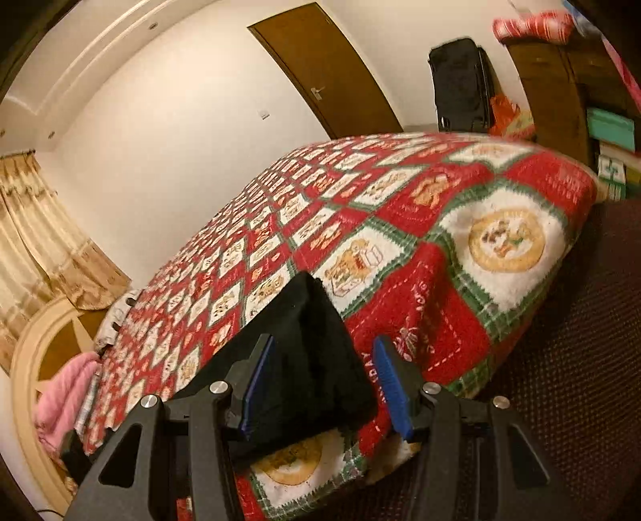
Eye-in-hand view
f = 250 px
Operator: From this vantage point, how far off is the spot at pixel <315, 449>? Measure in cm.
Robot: 11.0 cm
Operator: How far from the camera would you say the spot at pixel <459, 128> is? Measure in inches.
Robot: 59.0 in
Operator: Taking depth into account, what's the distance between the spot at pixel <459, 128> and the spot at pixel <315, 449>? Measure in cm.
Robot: 218.6 cm
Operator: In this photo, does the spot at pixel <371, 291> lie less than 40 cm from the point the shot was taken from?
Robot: yes
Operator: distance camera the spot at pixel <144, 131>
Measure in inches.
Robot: 65.0 in
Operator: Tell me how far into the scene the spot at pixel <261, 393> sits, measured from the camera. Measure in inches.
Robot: 3.5 in
